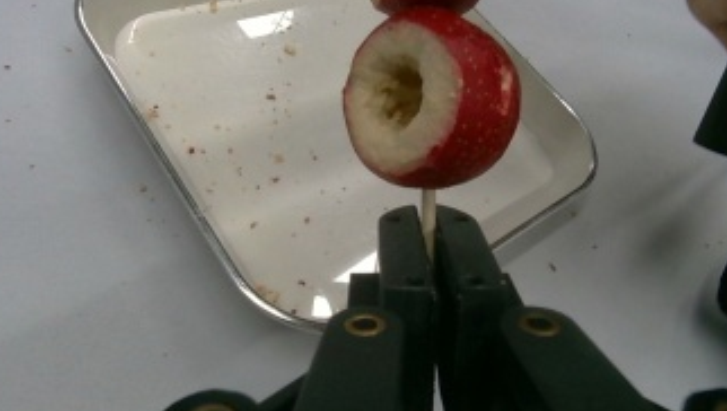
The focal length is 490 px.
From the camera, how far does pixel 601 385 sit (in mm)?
56

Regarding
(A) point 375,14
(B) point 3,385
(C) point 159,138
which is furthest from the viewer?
(A) point 375,14

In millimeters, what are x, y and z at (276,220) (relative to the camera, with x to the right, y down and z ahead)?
(-27, 5, 151)

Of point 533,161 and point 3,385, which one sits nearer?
point 3,385

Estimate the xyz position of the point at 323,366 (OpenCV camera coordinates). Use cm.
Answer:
(-0.5, 2.0, 6.2)

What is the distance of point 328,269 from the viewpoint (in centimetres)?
14.7

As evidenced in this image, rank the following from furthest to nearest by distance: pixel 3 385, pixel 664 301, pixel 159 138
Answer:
1. pixel 664 301
2. pixel 159 138
3. pixel 3 385

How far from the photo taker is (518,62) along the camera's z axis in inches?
8.14

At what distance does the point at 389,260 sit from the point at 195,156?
0.310 ft

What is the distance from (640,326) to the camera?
172 millimetres

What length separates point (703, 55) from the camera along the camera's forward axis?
0.977 feet

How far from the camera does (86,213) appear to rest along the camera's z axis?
0.455ft

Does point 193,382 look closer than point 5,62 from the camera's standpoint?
Yes

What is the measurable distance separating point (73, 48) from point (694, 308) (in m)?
0.244

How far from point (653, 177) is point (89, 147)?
22.7cm

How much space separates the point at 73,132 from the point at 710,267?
242mm

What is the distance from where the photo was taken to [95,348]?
0.396 feet

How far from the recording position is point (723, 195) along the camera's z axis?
0.748 ft

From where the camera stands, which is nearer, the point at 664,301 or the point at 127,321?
the point at 127,321

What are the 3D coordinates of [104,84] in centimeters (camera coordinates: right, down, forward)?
(-8.5, -4.0, 16.3)

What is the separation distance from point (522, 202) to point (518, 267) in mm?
28

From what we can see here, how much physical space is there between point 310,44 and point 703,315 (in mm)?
186

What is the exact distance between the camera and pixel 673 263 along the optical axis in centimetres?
19.4
